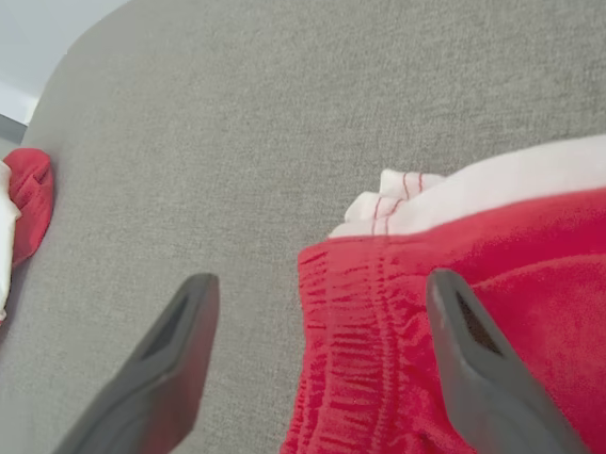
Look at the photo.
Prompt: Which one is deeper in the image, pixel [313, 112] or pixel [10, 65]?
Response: Pixel [10, 65]

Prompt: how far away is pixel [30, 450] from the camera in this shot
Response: 325 millimeters

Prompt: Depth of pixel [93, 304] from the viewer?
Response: 313 millimeters

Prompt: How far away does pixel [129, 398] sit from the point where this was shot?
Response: 77 millimeters

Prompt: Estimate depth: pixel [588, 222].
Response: 127 millimeters

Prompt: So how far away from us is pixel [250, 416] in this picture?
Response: 198 millimeters

